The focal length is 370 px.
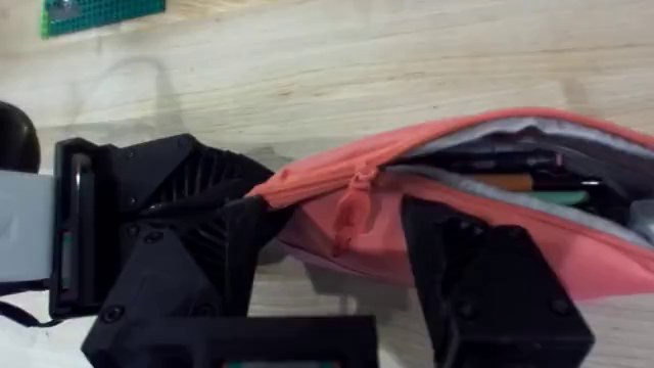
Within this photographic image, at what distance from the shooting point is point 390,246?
216 mm

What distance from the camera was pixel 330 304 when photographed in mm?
276

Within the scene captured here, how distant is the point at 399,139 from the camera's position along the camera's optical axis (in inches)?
7.84

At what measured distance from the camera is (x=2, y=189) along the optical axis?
7.40 inches

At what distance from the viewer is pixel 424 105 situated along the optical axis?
0.268 m

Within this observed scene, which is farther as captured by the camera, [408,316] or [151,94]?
[151,94]

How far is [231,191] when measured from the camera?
224 mm

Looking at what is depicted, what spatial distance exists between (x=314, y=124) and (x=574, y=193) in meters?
0.181

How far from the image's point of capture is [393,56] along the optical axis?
279 millimetres

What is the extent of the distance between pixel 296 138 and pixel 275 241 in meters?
0.084

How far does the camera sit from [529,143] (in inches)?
8.10

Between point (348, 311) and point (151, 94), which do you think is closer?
point (348, 311)

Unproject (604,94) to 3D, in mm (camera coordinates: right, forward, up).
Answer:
(168, 230, 52)

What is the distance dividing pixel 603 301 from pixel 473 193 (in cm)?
10.8

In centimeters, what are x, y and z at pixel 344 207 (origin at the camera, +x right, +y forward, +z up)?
(0.8, 21.3, -1.6)

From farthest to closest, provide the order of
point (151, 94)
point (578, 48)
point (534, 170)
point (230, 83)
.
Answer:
point (151, 94), point (230, 83), point (578, 48), point (534, 170)

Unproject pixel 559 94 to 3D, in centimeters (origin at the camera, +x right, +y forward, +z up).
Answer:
(14.6, 23.9, 5.4)

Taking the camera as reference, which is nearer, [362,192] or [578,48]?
[362,192]

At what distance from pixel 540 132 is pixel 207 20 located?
0.295m

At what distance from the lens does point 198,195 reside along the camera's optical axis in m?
0.221

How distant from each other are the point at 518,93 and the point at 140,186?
0.244m

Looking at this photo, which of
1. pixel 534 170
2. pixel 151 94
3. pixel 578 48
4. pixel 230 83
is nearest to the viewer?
pixel 534 170

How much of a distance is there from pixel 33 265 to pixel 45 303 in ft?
0.804
